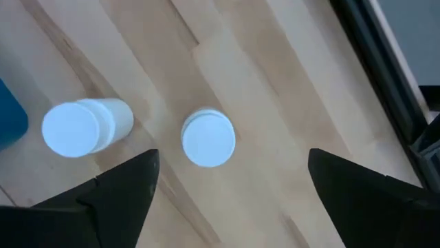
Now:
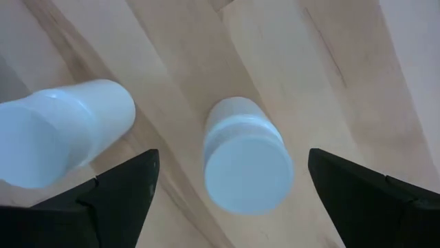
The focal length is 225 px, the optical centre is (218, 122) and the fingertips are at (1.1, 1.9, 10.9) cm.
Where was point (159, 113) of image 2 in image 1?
[151, 121]
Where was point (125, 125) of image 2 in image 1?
[127, 128]
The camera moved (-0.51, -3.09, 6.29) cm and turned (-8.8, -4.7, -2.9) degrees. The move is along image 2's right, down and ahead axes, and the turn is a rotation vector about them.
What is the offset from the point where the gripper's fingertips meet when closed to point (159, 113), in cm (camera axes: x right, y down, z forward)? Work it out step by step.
Match in image 1: (151, 121)
Lens distortion: small
Without the rotation = (151, 121) rotated by (8.8, 4.7, 2.9) degrees = (171, 84)
Parallax in y = 84 - 113 = -29 px
Pixels from centre = 84 - 122 = -38 px
Depth = (focal length * move down - pixels from centre * move ahead) / parallax = (225 * (-3.09) - (-38) * 6.29) / (-29) = (-695.25 - (-239.02)) / (-29) = -456.23 / (-29) = 15.7 cm
Right of the camera = (x - centre x) * depth / focal length = (159 - 218) * 15.7 / 225 = -4.1 cm
Down from the camera = (y - centre y) * depth / focal length = (113 - 122) * 15.7 / 225 = -0.6 cm
From the fingertips = (right, down, depth) - fingertips = (-4.1, -0.6, 15.7) - (1.1, 1.9, 10.9) = (-5.2, -2.5, 4.8) cm
Between the fingers? no
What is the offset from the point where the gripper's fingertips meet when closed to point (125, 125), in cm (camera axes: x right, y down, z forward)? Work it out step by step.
Match in image 1: (127, 128)
Lens distortion: small
Without the rotation = (127, 128) rotated by (8.8, 4.7, 2.9) degrees = (148, 90)
Parallax in y = 90 - 125 = -35 px
Pixels from centre = 90 - 122 = -32 px
Depth = (focal length * move down - pixels from centre * move ahead) / parallax = (225 * (-3.09) - (-32) * 6.29) / (-35) = (-695.25 - (-201.28)) / (-35) = -493.97 / (-35) = 14.1 cm
Right of the camera = (x - centre x) * depth / focal length = (125 - 218) * 14.1 / 225 = -5.8 cm
Down from the camera = (y - centre y) * depth / focal length = (125 - 122) * 14.1 / 225 = 0.2 cm
From the fingertips = (right, down, depth) - fingertips = (-5.8, 0.2, 14.1) - (1.1, 1.9, 10.9) = (-6.9, -1.7, 3.2) cm
Between the fingers? no
